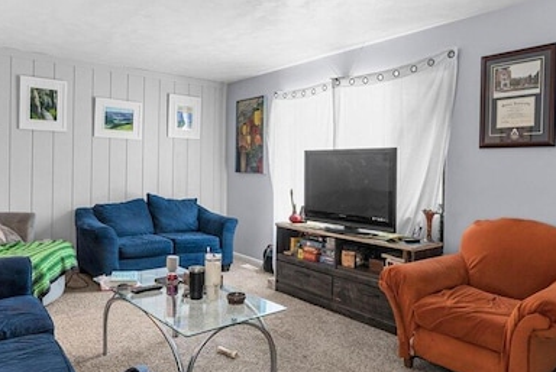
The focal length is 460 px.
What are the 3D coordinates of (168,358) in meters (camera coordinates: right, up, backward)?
(-0.70, -1.10, -2.93)

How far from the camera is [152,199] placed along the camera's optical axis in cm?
549

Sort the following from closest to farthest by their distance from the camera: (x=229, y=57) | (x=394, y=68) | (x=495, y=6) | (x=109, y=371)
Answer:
(x=109, y=371), (x=495, y=6), (x=394, y=68), (x=229, y=57)

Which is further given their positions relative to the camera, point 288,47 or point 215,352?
point 288,47

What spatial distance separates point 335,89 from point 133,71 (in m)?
2.53

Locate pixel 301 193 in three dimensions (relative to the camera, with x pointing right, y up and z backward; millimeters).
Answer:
(255, -76, -4981)

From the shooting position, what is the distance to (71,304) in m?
4.01

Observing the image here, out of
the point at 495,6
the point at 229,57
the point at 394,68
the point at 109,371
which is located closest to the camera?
the point at 109,371

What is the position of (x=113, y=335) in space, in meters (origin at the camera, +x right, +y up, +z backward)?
(-1.18, -1.07, -3.29)

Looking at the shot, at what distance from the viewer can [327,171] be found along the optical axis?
169 inches

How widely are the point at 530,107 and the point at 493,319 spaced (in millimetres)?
1533

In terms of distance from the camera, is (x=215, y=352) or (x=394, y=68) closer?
(x=215, y=352)

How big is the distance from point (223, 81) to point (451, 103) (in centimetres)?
344

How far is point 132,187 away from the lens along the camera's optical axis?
5.61 metres

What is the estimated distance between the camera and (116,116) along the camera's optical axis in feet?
17.7

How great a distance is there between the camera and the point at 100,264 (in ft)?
14.8

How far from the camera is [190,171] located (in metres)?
6.06

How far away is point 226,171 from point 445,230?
3438 mm

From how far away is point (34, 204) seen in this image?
4.93 meters

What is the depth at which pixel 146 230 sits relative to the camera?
522 cm

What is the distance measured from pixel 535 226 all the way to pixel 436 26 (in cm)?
175

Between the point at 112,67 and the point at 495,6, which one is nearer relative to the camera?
the point at 495,6

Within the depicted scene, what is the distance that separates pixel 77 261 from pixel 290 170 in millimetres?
2563
